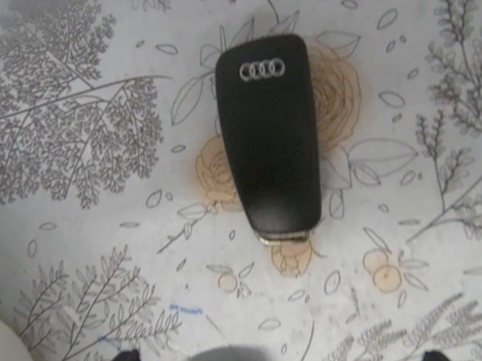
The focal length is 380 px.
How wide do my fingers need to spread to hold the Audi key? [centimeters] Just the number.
3.3
